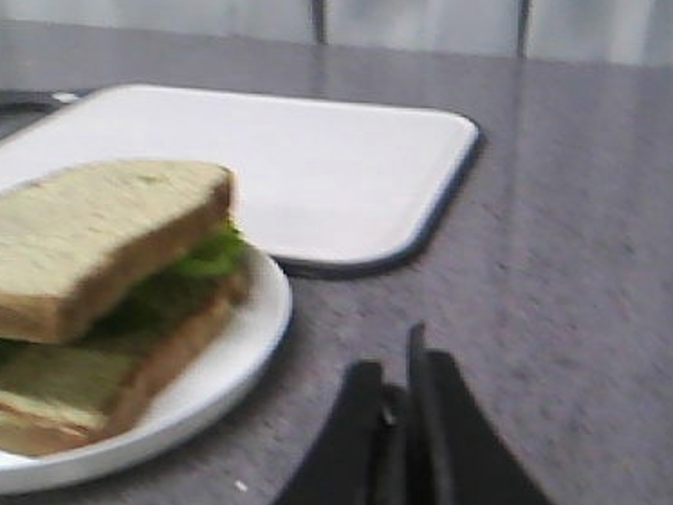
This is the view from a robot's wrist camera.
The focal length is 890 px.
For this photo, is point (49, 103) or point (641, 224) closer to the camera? point (641, 224)
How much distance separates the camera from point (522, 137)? 60.5 cm
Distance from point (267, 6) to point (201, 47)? 7.7 cm
